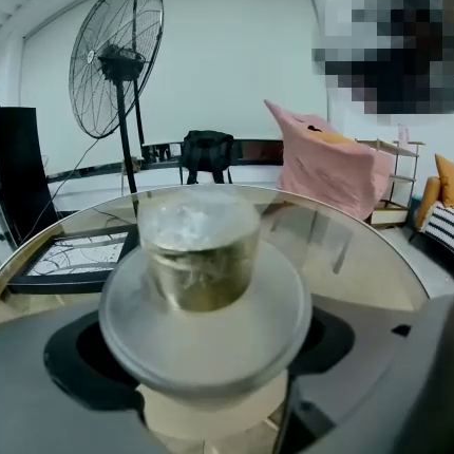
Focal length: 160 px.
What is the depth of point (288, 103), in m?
1.144
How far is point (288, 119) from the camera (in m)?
0.743
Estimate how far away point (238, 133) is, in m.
1.280
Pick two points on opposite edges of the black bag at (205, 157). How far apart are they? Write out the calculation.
Physical size ~ 39.1 cm
Opposite edges: (181, 157), (230, 157)
Size in the image = 230 - 181 = 49 px
